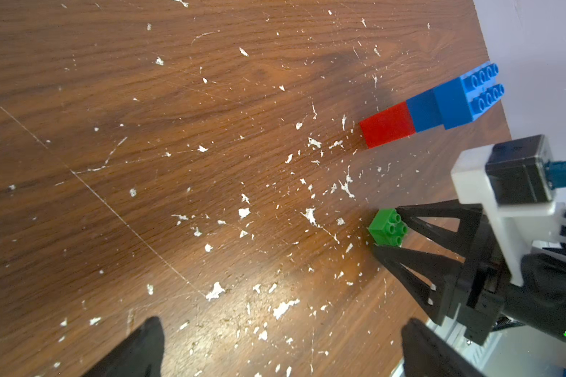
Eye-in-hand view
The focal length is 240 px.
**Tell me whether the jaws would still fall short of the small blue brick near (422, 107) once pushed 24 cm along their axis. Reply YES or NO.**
NO.

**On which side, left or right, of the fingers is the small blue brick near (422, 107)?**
right

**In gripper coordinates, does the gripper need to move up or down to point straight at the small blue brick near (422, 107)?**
Up.

